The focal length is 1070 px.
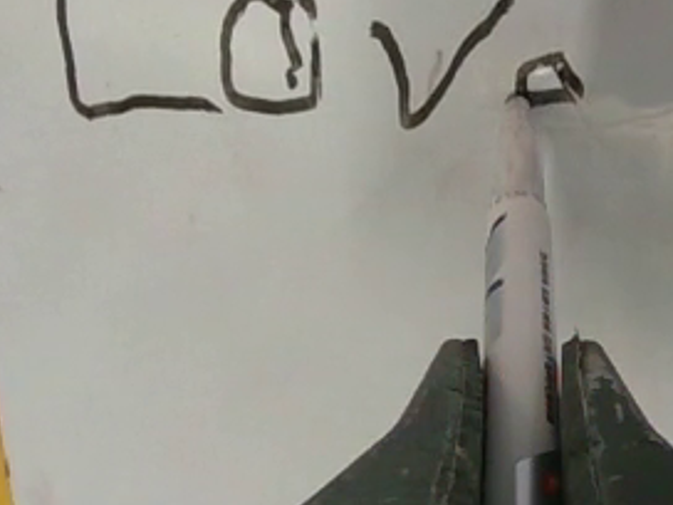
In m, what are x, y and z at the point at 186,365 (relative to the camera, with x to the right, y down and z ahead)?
(-0.031, 0.024, 0.240)

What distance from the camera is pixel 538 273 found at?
152 millimetres

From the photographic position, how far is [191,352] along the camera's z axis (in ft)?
0.780

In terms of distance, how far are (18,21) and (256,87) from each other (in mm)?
47

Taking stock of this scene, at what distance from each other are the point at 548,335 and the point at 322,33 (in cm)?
8.1

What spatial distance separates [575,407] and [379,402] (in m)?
0.119

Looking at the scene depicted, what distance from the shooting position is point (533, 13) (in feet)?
0.584

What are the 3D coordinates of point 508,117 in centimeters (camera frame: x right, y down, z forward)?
(3.1, -2.4, 18.6)

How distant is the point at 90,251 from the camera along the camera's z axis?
232 mm

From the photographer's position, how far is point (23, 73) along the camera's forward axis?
216 mm

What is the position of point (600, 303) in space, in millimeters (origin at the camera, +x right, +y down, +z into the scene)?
(51, 10, 201)

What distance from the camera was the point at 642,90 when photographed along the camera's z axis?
0.585ft

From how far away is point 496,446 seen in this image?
11.3 cm

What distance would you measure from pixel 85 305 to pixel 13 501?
2.69 inches

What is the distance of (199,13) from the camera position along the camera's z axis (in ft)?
0.649

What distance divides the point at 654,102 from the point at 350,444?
0.339 feet

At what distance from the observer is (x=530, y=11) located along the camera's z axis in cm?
17.8
